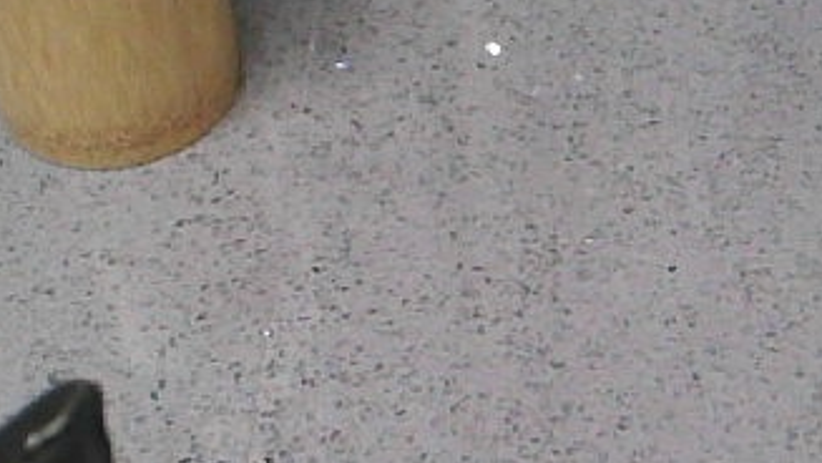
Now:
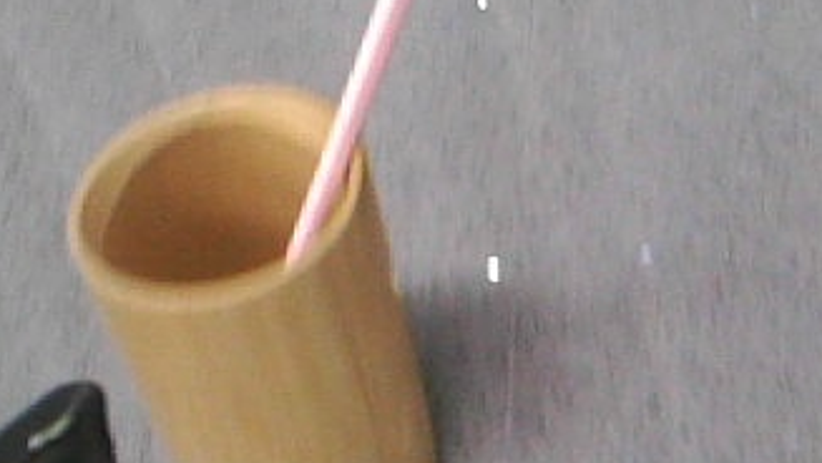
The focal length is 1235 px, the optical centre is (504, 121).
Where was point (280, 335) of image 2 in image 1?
out of view
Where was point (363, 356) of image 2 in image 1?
out of view
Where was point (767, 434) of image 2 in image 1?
[557, 72]
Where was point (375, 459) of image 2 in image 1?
[176, 41]
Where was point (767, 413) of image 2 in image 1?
[560, 56]
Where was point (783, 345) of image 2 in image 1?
[581, 0]
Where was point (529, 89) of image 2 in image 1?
out of view
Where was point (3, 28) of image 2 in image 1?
out of view
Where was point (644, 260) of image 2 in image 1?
out of view
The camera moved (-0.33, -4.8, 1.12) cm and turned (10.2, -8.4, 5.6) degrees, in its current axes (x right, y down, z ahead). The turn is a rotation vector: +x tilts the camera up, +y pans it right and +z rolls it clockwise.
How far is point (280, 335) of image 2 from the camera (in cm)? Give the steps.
Same point in image 1: out of view, so can't triangulate
Depth by eye ≈ 30.9 cm
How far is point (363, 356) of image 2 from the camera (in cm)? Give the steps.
Same point in image 1: out of view, so can't triangulate
Depth by eye ≈ 33.2 cm
